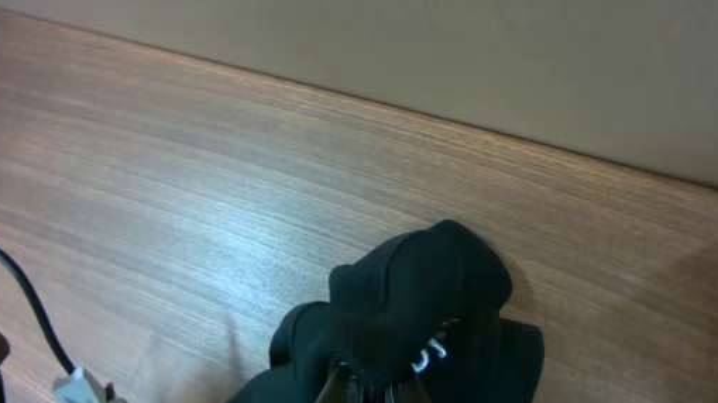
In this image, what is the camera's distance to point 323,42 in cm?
37.5

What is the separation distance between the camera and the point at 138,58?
21.92 inches

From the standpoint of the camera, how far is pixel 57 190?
20.39 inches

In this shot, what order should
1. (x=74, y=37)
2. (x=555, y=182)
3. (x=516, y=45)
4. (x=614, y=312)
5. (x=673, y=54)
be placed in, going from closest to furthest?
(x=673, y=54) → (x=516, y=45) → (x=614, y=312) → (x=555, y=182) → (x=74, y=37)

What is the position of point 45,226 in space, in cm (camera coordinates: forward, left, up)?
(50.4, 33.5, -2.7)

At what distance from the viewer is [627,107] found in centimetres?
28.8

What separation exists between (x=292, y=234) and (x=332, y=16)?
0.631 feet

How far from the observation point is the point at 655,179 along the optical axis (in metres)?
0.354

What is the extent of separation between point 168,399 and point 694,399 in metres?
0.408

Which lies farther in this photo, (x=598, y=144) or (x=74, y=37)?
(x=74, y=37)

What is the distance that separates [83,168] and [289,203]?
25.6 cm

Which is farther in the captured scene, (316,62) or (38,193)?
(38,193)

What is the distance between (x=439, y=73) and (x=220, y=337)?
29.0 centimetres

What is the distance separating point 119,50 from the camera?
1.875 feet

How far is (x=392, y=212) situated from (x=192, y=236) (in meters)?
0.198

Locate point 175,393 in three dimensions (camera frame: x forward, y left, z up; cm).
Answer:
(40.0, 15.8, -16.6)

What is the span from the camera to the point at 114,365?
42.4 cm

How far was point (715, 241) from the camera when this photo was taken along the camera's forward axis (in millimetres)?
328

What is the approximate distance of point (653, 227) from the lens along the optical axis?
0.343m

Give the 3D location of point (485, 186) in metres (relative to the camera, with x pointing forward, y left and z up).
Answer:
(0.390, -0.110, 0.013)

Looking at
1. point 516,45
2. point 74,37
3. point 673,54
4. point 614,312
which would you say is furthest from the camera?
point 74,37

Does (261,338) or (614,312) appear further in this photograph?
(261,338)

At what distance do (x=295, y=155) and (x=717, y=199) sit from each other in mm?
360
